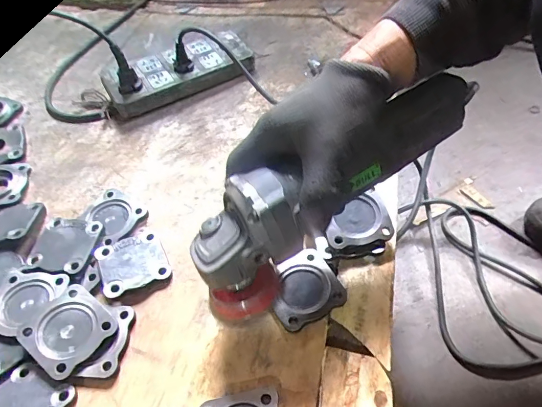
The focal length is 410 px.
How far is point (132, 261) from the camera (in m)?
0.43
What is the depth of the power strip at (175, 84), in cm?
62.7
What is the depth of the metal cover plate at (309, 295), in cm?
40.4
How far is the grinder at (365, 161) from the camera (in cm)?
33.6
